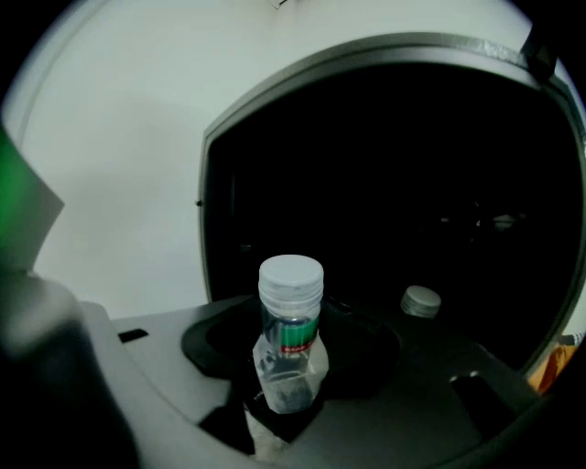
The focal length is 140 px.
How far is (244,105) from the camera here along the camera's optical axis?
100 mm

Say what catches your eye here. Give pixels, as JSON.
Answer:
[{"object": "dark fridge", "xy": [394, 183]}, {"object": "small clear bottle", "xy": [291, 339]}]

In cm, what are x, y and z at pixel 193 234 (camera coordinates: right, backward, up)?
(-38.0, -46.5, -1.6)

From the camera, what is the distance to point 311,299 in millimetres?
73

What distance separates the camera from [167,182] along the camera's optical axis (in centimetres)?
36.0

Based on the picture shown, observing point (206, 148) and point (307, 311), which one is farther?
point (206, 148)

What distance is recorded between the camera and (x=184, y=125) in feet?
1.14

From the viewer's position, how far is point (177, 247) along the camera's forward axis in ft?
1.38

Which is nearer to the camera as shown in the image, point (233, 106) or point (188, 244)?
point (233, 106)

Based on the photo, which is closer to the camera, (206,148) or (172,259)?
(206,148)

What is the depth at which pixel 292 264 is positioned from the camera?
87mm

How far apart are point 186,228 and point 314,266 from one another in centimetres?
54.2

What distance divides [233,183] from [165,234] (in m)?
0.42

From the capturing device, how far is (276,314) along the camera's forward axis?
7.3 centimetres

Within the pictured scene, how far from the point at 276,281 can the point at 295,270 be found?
0.046 ft

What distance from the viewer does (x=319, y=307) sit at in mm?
78

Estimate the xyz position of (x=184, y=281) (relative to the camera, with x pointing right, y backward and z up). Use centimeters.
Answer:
(-43.0, -44.9, -20.6)

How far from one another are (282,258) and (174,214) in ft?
1.69
